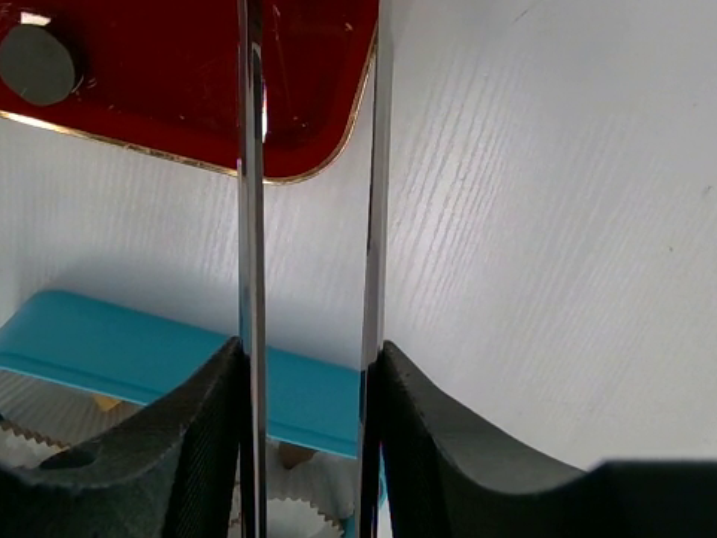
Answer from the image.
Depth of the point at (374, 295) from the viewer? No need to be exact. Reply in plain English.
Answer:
In this image, the depth of the point at (374, 295) is roughly 27 cm.
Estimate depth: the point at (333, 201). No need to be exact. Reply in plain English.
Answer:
The point at (333, 201) lies at roughly 25 cm from the camera.
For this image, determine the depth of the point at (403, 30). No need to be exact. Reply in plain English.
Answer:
Judging by eye, the point at (403, 30) is 23 cm from the camera.
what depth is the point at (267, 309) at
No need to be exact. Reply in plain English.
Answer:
Relative to the camera, the point at (267, 309) sits at a depth of 28 cm.
